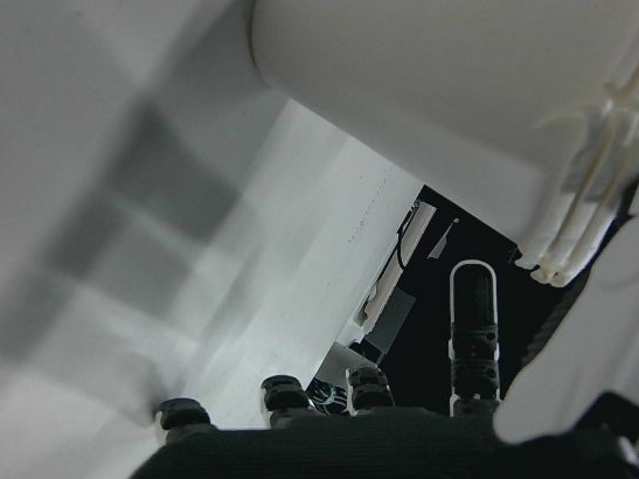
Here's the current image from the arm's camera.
depth of pixel [325, 19]
Roughly is fine. -> The depth is 147mm.
pixel [61, 348] further than 300mm from cam
Return a boolean. -> False
What is the distance between the camera and pixel [500, 138]? Roughly is fine. -> Maybe 127mm.
What's the z-distance of pixel [134, 382] from the camera? Roughly is fine. -> Its depth is about 202mm.
Depth to pixel [78, 56], please. Roughly is fine. -> I'd say 118mm.
Camera-to-pixel [403, 477] range? Roughly is fine. -> I'd say 78mm.
How far does pixel [61, 348] sit from pixel [325, 19]? Roughly is fine. -> approx 119mm
Work out how far pixel [235, 217] is from the camera's viewpoint. Roughly is fine. -> Maybe 210mm.
